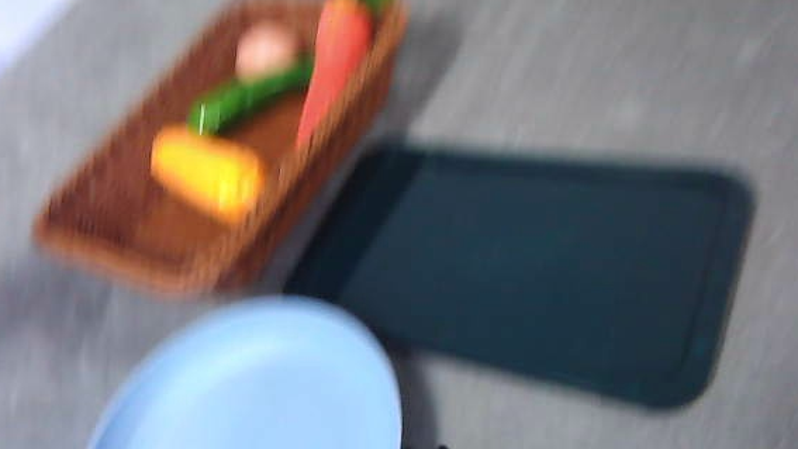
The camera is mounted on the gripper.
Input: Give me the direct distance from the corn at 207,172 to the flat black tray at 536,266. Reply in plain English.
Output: Around 0.249 m.
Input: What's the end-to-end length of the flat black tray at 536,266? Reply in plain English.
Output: 0.269 m, roughly.
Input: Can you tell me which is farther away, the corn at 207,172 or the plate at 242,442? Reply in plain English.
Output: The corn is further.
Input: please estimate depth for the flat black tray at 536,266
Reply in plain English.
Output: Approximately 0.380 m.
